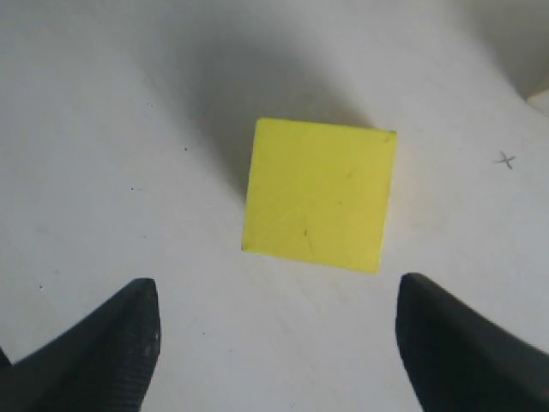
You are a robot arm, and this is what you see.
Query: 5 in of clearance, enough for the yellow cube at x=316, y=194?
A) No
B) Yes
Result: B) Yes
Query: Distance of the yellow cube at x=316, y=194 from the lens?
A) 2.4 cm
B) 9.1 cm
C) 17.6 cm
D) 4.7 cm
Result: C) 17.6 cm
